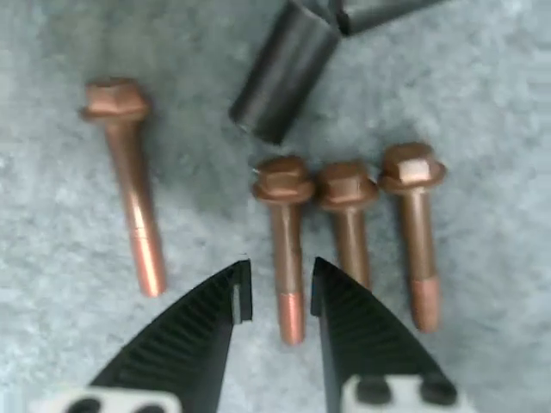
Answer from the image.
[request] what depth is the copper bolt @ (285, 245) at
(A) 0.5 inches
(B) 2.4 inches
(C) 1.2 inches
(D) 5.1 inches
[reply] (D)
[request] What's the distance from my viewpoint to pixel (413, 101)?
(A) 4.8 inches
(B) 2.4 inches
(C) 9.5 inches
(D) 18.8 inches
[reply] (A)
[request] Quick check: how far is pixel (413, 101) from the copper bolt @ (285, 245)?
(A) 1.7 inches
(B) 2.4 inches
(C) 3.5 inches
(D) 5.0 inches
[reply] (B)
[request] What is the range offset of pixel (406, 298) behind pixel (325, 47)?
(A) 2.0 inches
(B) 0.9 inches
(C) 4.3 inches
[reply] (A)
[request] How far apart, point to point, are pixel (406, 298) and pixel (168, 15)?
(A) 5.0 inches
(B) 10.0 inches
[reply] (A)
[request] How much distance lies between pixel (325, 47) and pixel (196, 28), point to point?
(A) 1.5 inches
(B) 3.4 inches
[reply] (A)
[request] What's the distance between pixel (414, 104) and pixel (209, 122)?
(A) 1.6 inches
(B) 2.5 inches
(C) 1.0 inches
[reply] (B)
